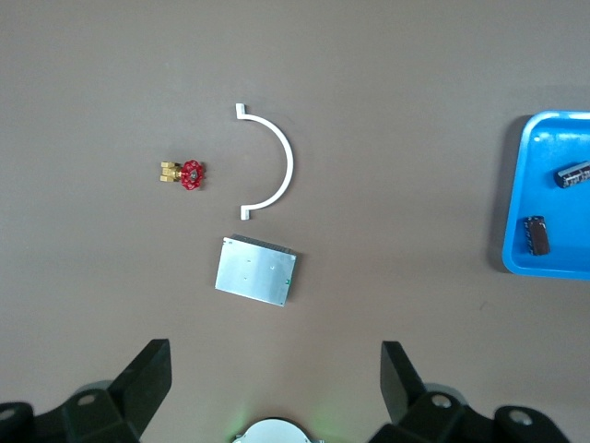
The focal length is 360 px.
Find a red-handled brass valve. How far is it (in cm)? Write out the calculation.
Position in the image: (189, 174)
Opposite edges: (161, 174), (203, 174)
Apparent size = 203 - 161 = 42 px
Actual size ~ 7.3 cm
Distance = focal length * actual size / apparent size = 360 * 7.3 / 42 = 62.6 cm
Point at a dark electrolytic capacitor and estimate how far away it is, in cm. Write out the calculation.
Position in the image: (536, 228)
Opposite edges: (533, 216), (540, 255)
Apparent size = sqrt((540 - 533)**2 + (255 - 216)**2) = 40 px
Actual size ~ 6.5 cm
Distance = focal length * actual size / apparent size = 360 * 6.5 / 40 = 58.5 cm
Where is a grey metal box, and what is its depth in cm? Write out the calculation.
Position in the image: (256, 268)
Opposite edges: (220, 260), (290, 278)
Apparent size = sqrt((290 - 220)**2 + (278 - 260)**2) = 72 px
Actual size ~ 12.9 cm
Distance = focal length * actual size / apparent size = 360 * 12.9 / 72 = 64.5 cm
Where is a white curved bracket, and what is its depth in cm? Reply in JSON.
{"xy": [241, 108], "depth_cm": 59.6}
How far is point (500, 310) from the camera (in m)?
0.636
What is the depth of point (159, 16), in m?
0.599
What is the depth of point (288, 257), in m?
0.618
